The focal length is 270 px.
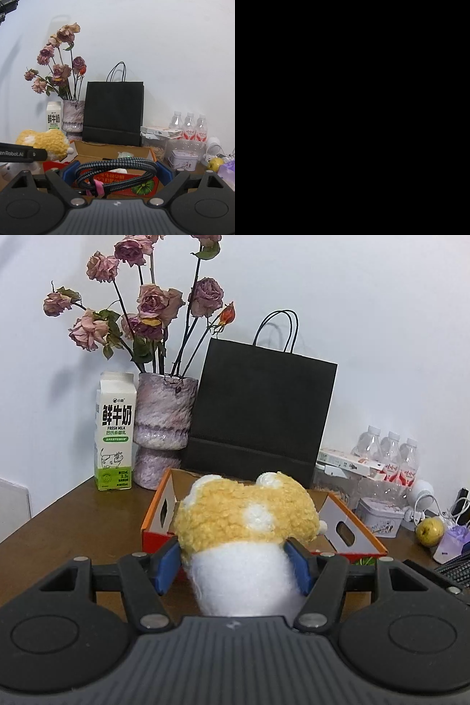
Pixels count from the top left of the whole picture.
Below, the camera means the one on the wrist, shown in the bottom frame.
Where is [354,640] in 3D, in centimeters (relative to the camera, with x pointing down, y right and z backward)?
(3.9, 2.7, -4.8)

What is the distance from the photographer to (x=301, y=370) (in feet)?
1.573

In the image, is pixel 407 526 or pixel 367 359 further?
pixel 407 526

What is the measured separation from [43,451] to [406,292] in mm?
1136

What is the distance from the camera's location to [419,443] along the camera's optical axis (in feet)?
1.999

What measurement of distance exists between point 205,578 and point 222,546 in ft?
0.058

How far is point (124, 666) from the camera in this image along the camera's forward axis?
0.132 ft

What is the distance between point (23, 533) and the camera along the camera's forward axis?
1.014 feet

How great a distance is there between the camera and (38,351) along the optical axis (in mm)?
587

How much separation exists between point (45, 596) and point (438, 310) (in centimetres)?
90.5

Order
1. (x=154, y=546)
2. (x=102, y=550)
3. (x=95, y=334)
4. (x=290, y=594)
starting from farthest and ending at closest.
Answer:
(x=95, y=334) → (x=102, y=550) → (x=154, y=546) → (x=290, y=594)

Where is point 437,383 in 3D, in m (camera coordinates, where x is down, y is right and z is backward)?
(-0.241, 0.552, -0.557)

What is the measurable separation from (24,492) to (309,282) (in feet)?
3.462

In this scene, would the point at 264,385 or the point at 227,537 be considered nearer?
the point at 227,537

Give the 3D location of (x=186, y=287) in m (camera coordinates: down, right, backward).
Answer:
(-0.440, -0.115, -0.536)

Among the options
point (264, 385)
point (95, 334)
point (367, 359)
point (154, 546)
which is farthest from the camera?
point (367, 359)

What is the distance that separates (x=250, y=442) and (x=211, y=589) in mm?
426

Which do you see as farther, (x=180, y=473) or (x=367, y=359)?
(x=367, y=359)

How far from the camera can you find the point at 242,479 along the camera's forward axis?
542 mm

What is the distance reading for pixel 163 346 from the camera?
446 millimetres

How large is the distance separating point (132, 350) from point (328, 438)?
486 millimetres

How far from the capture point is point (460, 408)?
56.7cm

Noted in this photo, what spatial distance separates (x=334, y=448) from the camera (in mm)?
632
